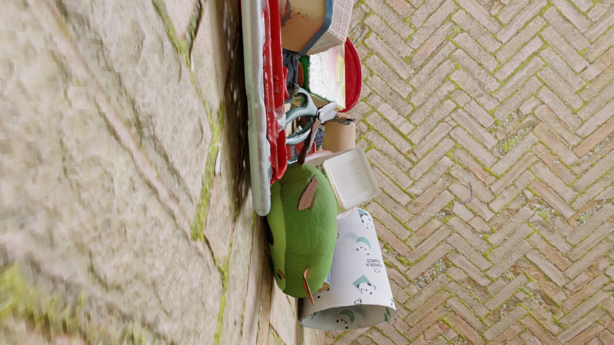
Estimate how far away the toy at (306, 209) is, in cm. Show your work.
Endpoints: (309, 134), (303, 298)
Real span ~ 20.7 cm
Span in pixels = sqrt((309 - 303)**2 + (298 - 134)**2) = 164 px
Focal length ~ 440 px
Distance = focal length * real span / span in pixels = 440 * 20.7 / 164 = 55.5 cm
